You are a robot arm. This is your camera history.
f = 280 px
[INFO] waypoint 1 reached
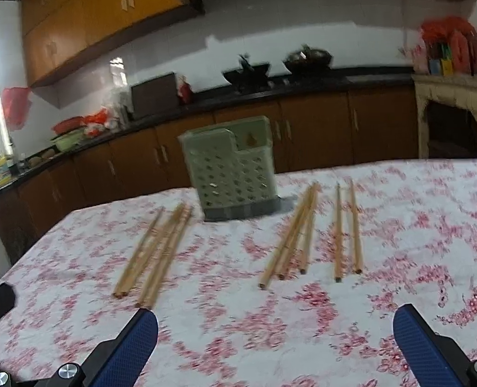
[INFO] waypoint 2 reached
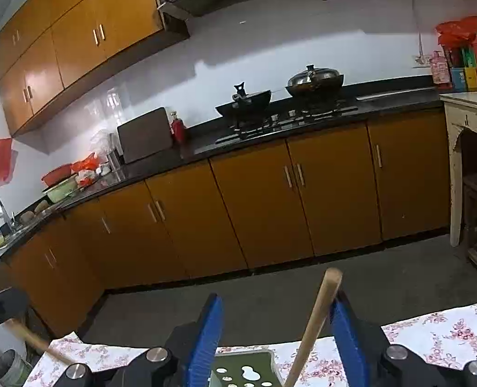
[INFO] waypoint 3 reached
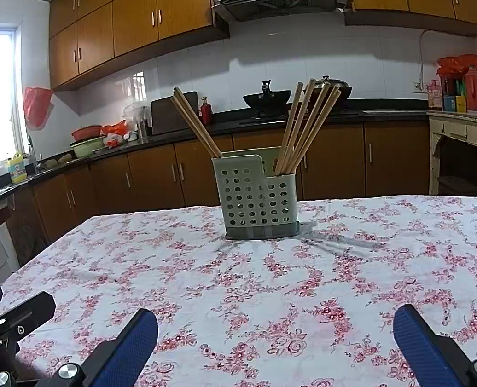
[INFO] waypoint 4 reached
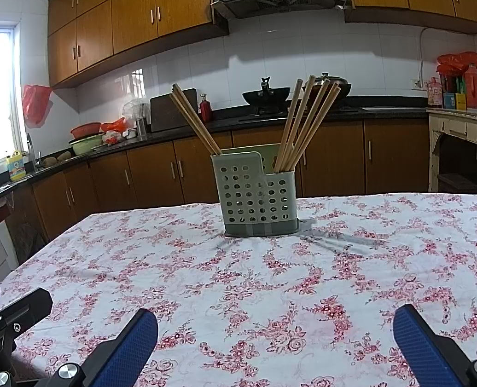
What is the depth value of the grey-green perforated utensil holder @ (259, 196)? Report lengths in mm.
455 mm
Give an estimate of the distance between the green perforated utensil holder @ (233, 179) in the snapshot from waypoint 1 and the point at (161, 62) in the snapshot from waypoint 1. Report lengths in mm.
2036 mm
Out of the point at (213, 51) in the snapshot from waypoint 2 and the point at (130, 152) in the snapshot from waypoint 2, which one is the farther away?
the point at (130, 152) in the snapshot from waypoint 2
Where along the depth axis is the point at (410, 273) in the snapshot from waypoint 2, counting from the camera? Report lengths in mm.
1154 mm
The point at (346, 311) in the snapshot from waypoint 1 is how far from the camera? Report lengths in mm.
228 mm
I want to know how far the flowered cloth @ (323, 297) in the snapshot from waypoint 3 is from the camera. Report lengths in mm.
300 mm
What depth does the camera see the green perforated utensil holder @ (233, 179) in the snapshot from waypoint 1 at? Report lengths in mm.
431 mm
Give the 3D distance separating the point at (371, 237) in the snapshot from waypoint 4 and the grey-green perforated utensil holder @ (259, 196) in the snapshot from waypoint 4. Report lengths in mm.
191 mm
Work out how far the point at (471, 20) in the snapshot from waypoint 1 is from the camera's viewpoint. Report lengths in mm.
1295 mm
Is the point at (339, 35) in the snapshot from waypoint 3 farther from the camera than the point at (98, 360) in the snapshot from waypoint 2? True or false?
true
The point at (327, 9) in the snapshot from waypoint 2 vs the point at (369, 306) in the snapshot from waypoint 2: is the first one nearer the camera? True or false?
false
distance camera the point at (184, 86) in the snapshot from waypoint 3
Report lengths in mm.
2209 mm
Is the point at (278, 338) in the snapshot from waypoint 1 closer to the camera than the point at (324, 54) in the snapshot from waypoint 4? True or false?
true
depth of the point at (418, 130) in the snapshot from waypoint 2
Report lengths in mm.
1111 mm
